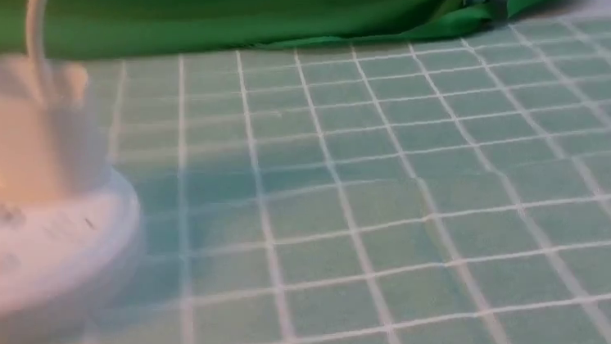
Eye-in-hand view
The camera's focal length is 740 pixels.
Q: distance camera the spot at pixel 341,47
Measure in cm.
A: 62.8 centimeters.
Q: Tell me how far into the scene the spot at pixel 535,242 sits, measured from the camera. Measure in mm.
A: 395 millimeters.
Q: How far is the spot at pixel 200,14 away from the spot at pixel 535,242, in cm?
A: 35.7 centimeters.
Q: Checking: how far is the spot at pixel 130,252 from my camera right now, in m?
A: 0.384 meters.
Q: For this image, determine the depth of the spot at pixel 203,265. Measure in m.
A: 0.397 meters.
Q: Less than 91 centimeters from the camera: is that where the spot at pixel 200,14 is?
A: Yes.
